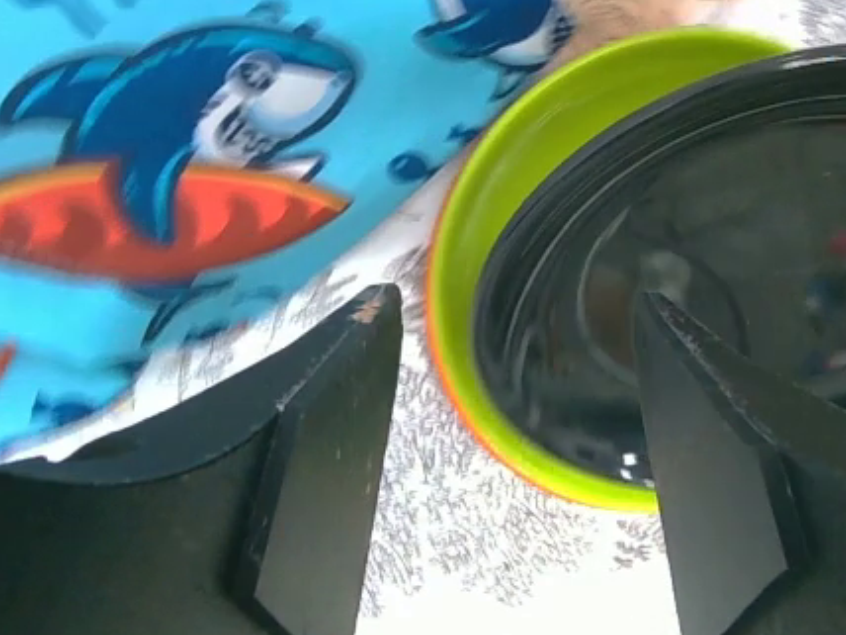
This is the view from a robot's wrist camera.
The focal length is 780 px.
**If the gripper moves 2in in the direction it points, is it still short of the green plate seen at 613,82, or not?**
Yes.

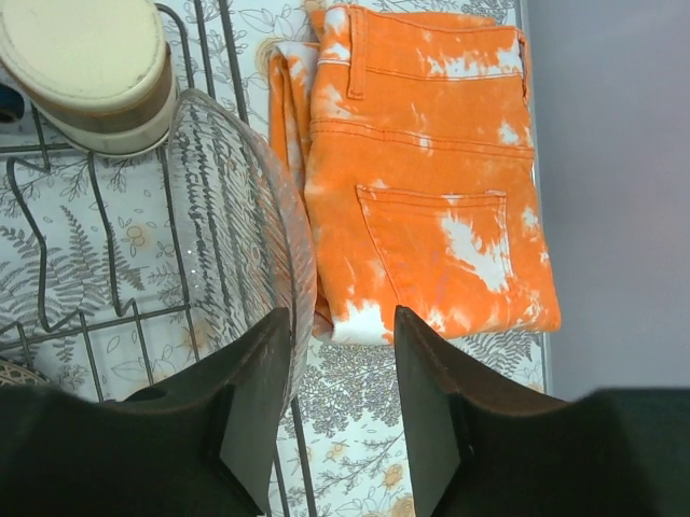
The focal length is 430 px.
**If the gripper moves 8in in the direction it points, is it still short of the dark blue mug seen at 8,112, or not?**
No.

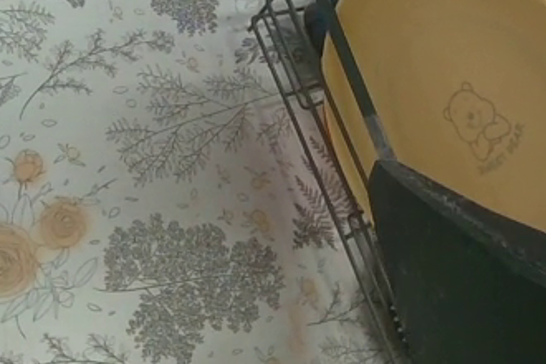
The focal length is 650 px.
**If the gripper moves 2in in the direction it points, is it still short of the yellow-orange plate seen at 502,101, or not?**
Yes.

